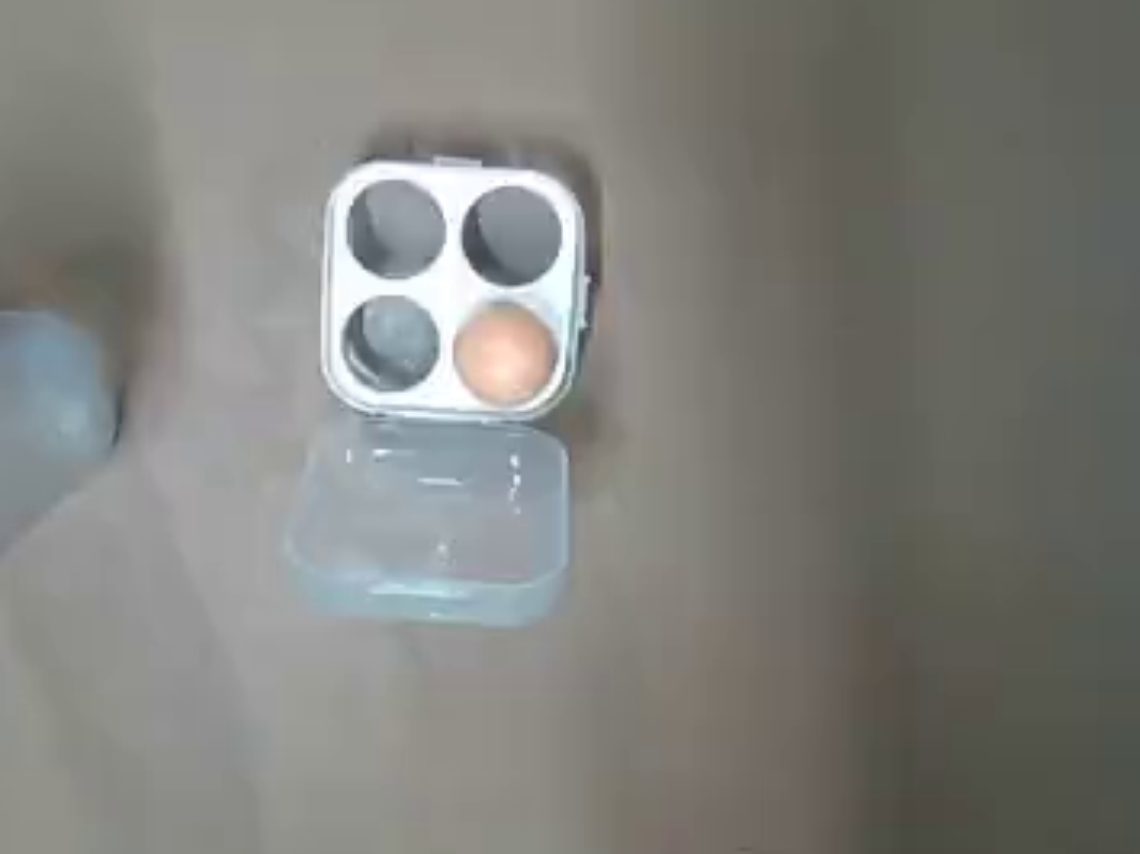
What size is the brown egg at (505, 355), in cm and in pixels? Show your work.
Real span ≈ 4.0 cm
Edges: (469, 320), (540, 390)
Apparent span = sqrt((540 - 469)^2 + (390 - 320)^2) = 100 px
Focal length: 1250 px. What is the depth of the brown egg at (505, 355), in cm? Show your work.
Depth = focal length * real span / apparent span = 1250 * 4.0 / 100 = 50.0 cm
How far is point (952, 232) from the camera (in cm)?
51.8
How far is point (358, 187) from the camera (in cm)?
50.2
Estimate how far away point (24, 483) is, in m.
0.469
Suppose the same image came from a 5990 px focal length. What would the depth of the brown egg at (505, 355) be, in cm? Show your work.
Depth = focal length * real span / apparent span = 5990 * 4.0 / 100 = 239.6 cm
